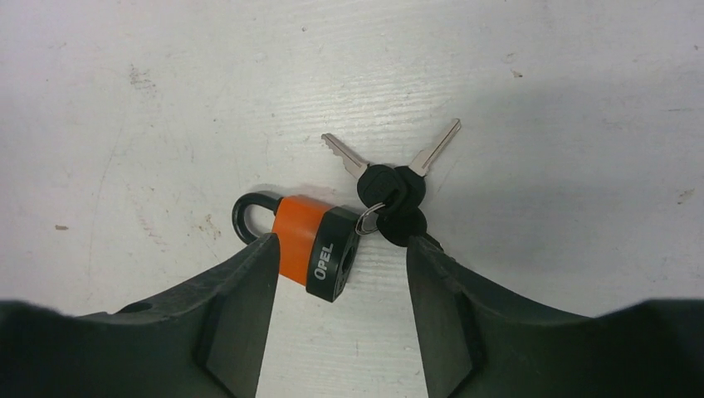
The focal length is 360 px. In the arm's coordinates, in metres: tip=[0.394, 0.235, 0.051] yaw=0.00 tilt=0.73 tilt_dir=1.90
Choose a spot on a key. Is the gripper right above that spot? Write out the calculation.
Key: pixel (382, 186)
Going straight down, the gripper lands at: (358, 226)
Offset right in the picture ≈ 0.011 m
Offset up in the picture ≈ 0.019 m
Picture right, in the arm's axes = (cos(yaw), sin(yaw)) = (cos(0.00), sin(0.00)) = (1.000, 0.000)
Picture up, in the arm's axes = (-sin(yaw), cos(yaw)) = (0.000, 1.000)
Move = offset right × picture right + offset up × picture up = 0.011 × (1.000, 0.000) + 0.019 × (0.000, 1.000) = (0.011, 0.019) m
Goal = tip + move = (0.394, 0.235) + (0.011, 0.019) = (0.405, 0.254) m
Distance to move = √(0.011² + 0.019²) = 0.022 m
Lined up (within 0.02 m)? 0.022 ≥ 0.02, so no
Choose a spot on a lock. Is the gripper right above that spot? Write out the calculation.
Lock: pixel (314, 225)
Going straight down, the gripper lands at: (358, 226)
Offset right in the picture ≈ -0.021 m
Offset up in the picture ≈ 0.000 m
Picture right, in the arm's axes = (cos(yaw), sin(yaw)) = (cos(0.00), sin(0.00)) = (1.000, 0.000)
Picture up, in the arm's axes = (-sin(yaw), cos(yaw)) = (0.000, 1.000)
Move = offset right × picture right + offset up × picture up = -0.021 × (1.000, 0.000) + 0.000 × (0.000, 1.000) = (-0.021, 0.000) m
Goal = tip + move = (0.394, 0.235) + (-0.021, 0.000) = (0.373, 0.235) m
Distance to move = √((-0.021)² + 0.000²) = 0.021 m
Lined up (within 0.02 m)? 0.021 ≥ 0.02, so no
